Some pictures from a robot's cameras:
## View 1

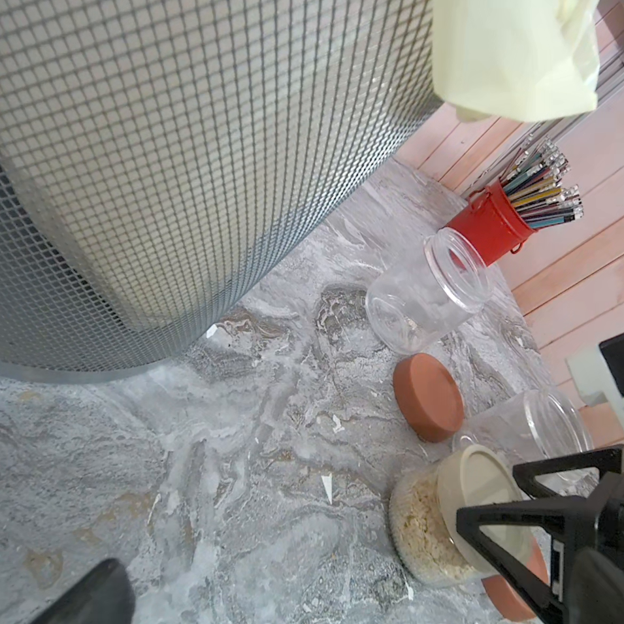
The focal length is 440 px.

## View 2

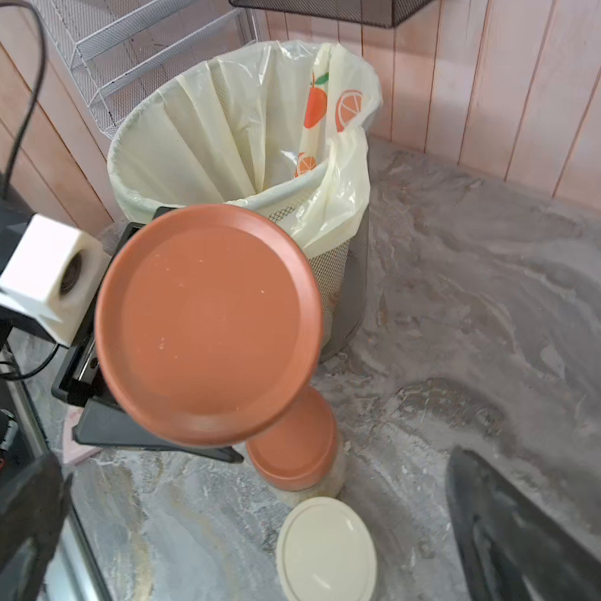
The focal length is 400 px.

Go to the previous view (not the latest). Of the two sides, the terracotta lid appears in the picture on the right.
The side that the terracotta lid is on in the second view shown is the left.
